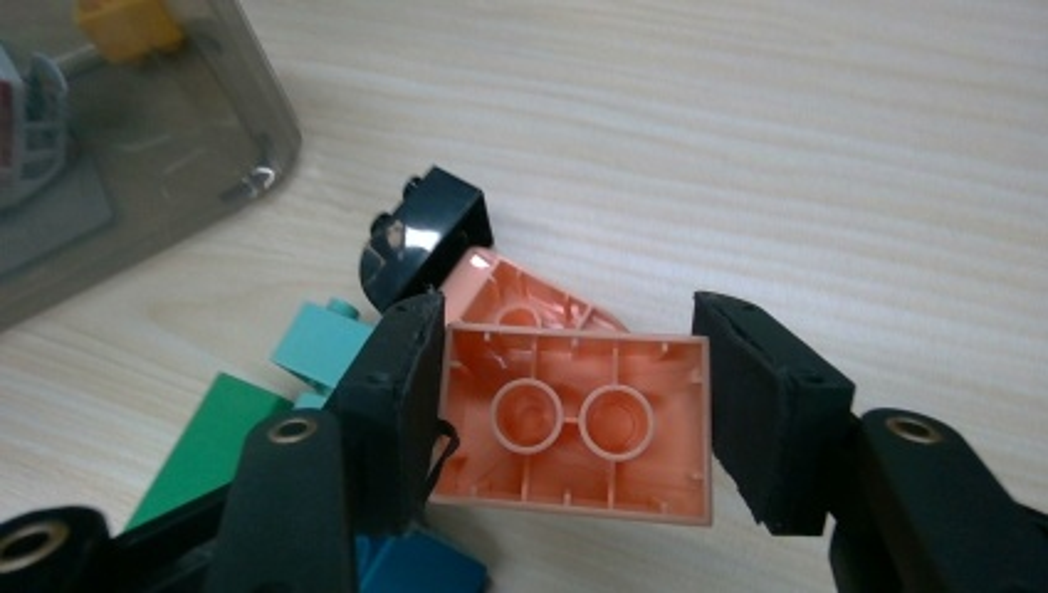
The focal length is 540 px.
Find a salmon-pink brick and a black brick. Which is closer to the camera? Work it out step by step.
Salmon-pink brick: at (574, 428), depth ~ 8.8 cm
Black brick: at (426, 233), depth ~ 15.7 cm
Comparison: 8.8 < 15.7
Closer: salmon-pink brick
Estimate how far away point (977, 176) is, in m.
0.191
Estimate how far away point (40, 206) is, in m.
0.204
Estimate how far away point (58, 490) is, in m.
0.164
